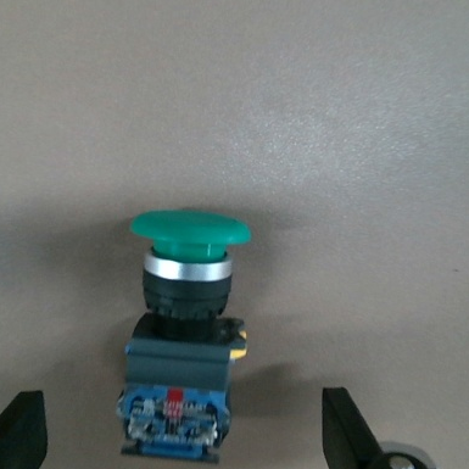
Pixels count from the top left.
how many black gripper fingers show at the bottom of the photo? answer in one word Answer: two
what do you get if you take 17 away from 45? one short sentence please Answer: 45 minus 17 is 28.
How long is a straight line from the fingertips to the button at pixel 185,322 in millimeters? Roughly is fine. Number only. Answer: 30
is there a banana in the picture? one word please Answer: no
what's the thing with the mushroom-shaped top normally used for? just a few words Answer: pressing to control a machine
